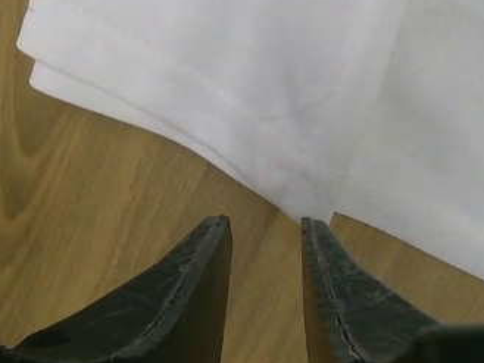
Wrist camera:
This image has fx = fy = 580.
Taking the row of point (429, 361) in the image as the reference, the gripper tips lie above it.
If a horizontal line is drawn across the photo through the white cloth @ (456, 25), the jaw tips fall below it.
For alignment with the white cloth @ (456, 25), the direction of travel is right.
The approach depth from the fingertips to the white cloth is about 0.054 m.
